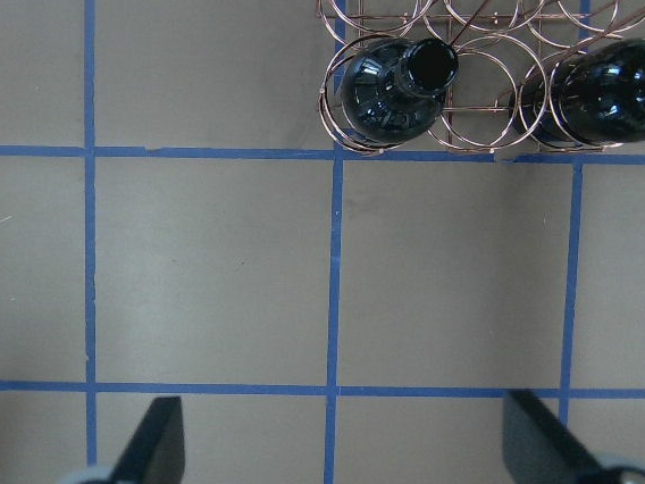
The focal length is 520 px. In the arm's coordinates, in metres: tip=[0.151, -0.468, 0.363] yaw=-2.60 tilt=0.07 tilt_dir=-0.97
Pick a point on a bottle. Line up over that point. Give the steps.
Bottle: pixel (394, 108)
Spot straight below the gripper: (315, 262)
Gap right in the image ≈ 0.049 m
Gap up in the image ≈ 0.120 m
Image right, in the arm's axes = (cos(yaw), sin(yaw)) = (cos(-2.60), sin(-2.60)) = (-0.857, -0.516)
Image up, in the arm's axes = (-sin(yaw), cos(yaw)) = (0.516, -0.857)
Move = gap right × image right + gap up × image up = 0.049 × (-0.857, -0.516) + 0.120 × (0.516, -0.857) = (0.020, -0.128) m
Target = tip + move = (0.151, -0.468) + (0.020, -0.128) = (0.171, -0.596) m
Distance to move = √(0.020² + (-0.128)²) = 0.130 m
Already lined up (within 0.02 m)? 0.130 ≥ 0.02, so no
